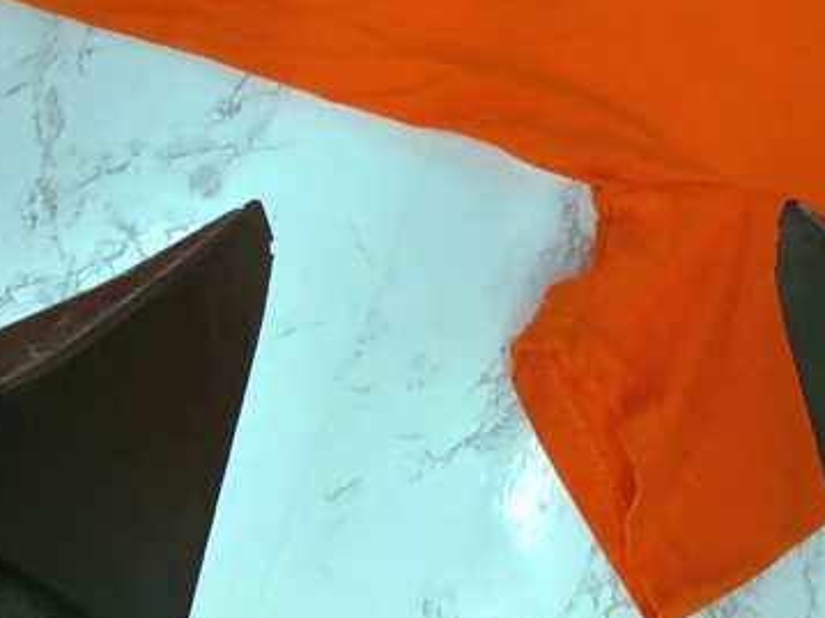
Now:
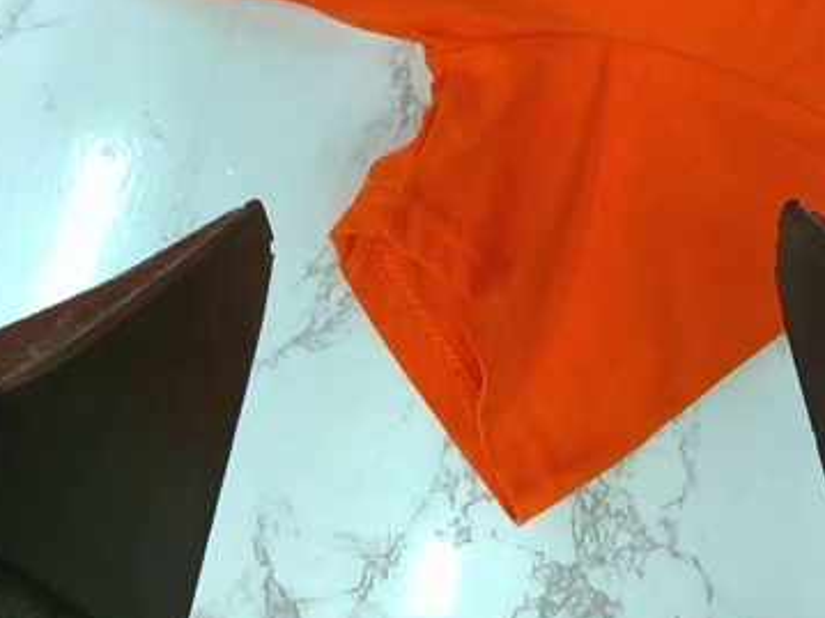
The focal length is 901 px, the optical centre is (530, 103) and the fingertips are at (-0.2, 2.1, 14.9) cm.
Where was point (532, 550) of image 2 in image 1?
out of view
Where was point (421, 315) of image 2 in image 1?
[578, 427]
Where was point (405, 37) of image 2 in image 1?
[577, 178]
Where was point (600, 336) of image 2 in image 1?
[736, 460]
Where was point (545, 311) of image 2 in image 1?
[689, 433]
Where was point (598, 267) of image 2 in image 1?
[736, 396]
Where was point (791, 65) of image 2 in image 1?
out of view
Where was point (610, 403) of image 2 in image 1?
[743, 524]
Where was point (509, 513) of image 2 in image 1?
out of view
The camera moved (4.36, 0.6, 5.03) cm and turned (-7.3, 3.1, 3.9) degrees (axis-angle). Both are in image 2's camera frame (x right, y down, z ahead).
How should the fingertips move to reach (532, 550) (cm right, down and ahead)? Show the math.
Match in image 1: out of view, so can't triangulate
Estimated depth ≈ 30.6 cm
Right of the camera = (x − centre x) × depth ÷ focal length = (532 − 530) × 30.6 ÷ 901 = 0.1 cm
Down from the camera = (y − centre y) × depth ÷ focal length = (550 − 103) × 30.6 ÷ 901 = 15.2 cm
Offset = (right, down, depth) − fingertips = (0.1, 15.2, 30.6) − (-0.2, 2.1, 14.9) = (0.3, 13.1, 15.7) cm
Between the fingers? no
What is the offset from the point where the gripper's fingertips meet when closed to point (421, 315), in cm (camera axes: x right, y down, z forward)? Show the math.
Match in image 1: (578, 427)
Lens distortion: small
Corrected for the turn = (578, 427) rotated by (7.3, -3.1, -3.9) degrees = (546, 300)
Disparity in x = 546 − 421 = 125 px
Pixels from centre = 546 − 530 = 16 px
Depth = (focal length × move right − pixels from centre × move ahead) ÷ disparity = (901 × 4.36 − 16 × 5.03) ÷ 125 = (3928.36 − 80.48) ÷ 125 = 3847.88 ÷ 125 = 30.8 cm
Right of the camera = (x − centre x) × depth ÷ focal length = (421 − 530) × 30.8 ÷ 901 = -3.7 cm
Down from the camera = (y − centre y) × depth ÷ focal length = (315 − 103) × 30.8 ÷ 901 = 7.2 cm
Offset = (right, down, depth) − fingertips = (-3.7, 7.2, 30.8) − (-0.2, 2.1, 14.9) = (-3.5, 5.1, 15.9) cm
Between the fingers? no
